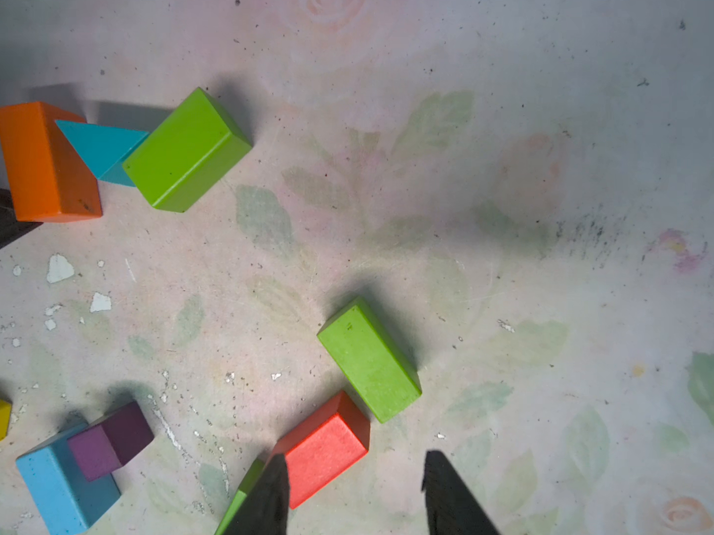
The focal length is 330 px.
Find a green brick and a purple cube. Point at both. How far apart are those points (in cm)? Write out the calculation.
Green brick: pixel (188, 153), depth: about 18.2 cm
Purple cube: pixel (106, 445), depth: about 20.6 cm
Gap across the image: about 17.3 cm
Depth gap = 20.6 - 18.2 = 2.4 cm
Total distance = sqrt(gap across the image^2 + depth gap^2) = sqrt(17.3^2 + 2.4^2) = 17.5 cm
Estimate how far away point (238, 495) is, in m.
0.203
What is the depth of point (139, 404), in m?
0.234
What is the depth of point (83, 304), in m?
0.230
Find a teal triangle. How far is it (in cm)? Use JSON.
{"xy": [103, 145], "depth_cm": 18.7}
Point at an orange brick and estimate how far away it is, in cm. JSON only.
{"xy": [54, 186], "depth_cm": 18.9}
